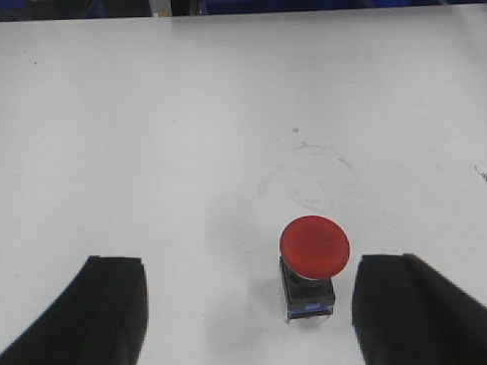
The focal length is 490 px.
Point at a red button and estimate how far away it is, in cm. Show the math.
Position in the image: (313, 244)
Opposite edges: (290, 223), (339, 271)
Size in pixels = √((339 − 290)² + (271 − 223)²) = 69 px
Actual size ≈ 3.8 cm
Distance = focal length × actual size / size in pixels = 490 × 3.8 / 69 = 27.0 cm
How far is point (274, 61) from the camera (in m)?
0.480
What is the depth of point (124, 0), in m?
0.646
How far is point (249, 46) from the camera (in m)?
0.495
